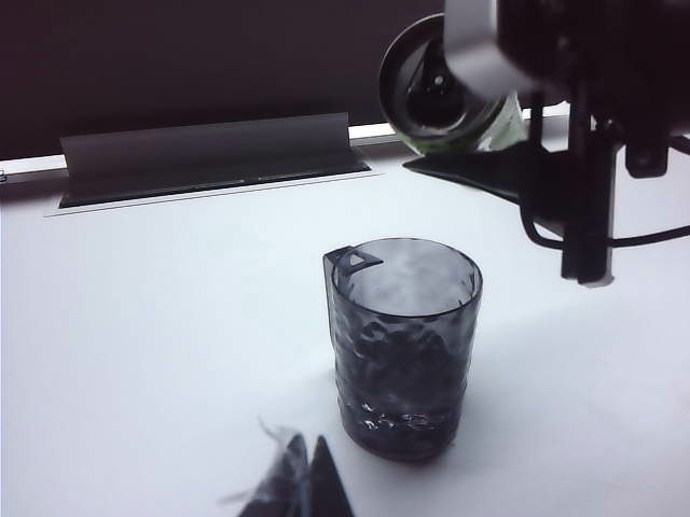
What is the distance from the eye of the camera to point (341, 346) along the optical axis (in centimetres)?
25.0

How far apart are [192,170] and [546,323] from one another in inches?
18.80

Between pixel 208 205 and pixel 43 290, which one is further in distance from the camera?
pixel 208 205

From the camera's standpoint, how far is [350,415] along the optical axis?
26.9cm

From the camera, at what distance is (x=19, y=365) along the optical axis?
1.092 feet

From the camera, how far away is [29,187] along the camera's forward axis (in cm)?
60.1

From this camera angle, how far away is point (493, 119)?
210 mm

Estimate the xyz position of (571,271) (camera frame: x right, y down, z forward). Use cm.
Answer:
(8.5, 0.5, 19.2)

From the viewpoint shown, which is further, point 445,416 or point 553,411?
point 553,411

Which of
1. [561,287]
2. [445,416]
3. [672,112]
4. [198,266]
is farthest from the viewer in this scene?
[198,266]

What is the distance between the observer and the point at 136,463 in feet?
0.871

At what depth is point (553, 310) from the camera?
1.247 ft

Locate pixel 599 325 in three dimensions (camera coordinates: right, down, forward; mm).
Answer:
(182, 49, 363)

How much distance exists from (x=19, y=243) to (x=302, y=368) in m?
0.341

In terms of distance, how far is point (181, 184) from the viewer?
1.974 feet

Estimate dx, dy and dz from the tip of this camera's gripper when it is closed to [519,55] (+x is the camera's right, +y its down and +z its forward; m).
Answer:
(0.054, -0.093, 0.037)

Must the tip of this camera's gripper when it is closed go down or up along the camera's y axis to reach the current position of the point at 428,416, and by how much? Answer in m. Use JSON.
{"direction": "down", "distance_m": 0.043}

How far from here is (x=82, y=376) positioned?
323 millimetres

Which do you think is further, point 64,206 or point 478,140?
point 64,206

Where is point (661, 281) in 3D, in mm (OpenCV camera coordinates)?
(258, 18, 413)

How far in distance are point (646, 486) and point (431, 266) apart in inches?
6.17

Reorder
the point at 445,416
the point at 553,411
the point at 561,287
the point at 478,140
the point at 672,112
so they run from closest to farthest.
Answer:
the point at 672,112
the point at 478,140
the point at 445,416
the point at 553,411
the point at 561,287

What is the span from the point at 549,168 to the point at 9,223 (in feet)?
1.792

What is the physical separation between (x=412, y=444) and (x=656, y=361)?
0.189 meters

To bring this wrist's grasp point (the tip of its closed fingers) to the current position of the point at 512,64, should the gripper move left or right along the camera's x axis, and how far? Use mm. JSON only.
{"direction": "right", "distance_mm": 52}

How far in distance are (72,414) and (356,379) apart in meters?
0.179

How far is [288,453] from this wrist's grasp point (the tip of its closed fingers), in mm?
191
